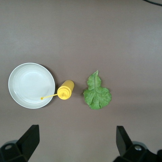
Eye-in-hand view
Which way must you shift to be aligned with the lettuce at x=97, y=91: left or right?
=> Right.
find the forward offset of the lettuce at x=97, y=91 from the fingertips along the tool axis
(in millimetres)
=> Around 401 millimeters.
